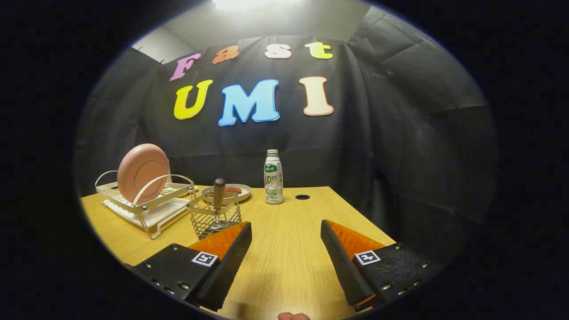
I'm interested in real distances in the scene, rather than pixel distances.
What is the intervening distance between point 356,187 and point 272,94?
0.74 meters

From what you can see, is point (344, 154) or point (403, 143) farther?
point (344, 154)

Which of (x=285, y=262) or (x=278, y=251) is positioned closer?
(x=285, y=262)

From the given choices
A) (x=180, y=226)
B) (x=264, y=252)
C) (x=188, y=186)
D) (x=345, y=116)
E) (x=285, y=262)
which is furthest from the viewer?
(x=345, y=116)

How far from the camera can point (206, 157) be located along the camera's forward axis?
728 mm

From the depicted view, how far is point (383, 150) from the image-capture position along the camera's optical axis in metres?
0.60

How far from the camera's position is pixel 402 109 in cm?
45.2

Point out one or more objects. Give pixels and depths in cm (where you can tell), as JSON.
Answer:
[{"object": "wire basket", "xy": [214, 218]}, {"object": "white wire dish rack", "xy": [170, 182]}, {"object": "shallow plate", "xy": [245, 193]}, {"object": "wooden table", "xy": [284, 249], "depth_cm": 20.6}, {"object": "pink plate", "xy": [142, 170]}, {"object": "green label", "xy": [273, 177], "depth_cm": 45.2}]

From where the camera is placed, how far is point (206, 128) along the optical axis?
0.72m

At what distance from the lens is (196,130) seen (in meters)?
0.72

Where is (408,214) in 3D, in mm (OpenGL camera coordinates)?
(495, -229, -418)

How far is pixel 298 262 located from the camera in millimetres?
169

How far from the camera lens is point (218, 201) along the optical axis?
0.557 feet

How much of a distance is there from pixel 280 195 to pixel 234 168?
38.4cm

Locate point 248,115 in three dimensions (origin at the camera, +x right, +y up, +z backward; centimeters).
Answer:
(-21.4, 30.7, -71.6)

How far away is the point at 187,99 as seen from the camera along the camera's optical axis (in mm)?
705

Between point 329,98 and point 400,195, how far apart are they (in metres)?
0.66

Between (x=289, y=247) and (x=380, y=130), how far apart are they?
28.03 inches
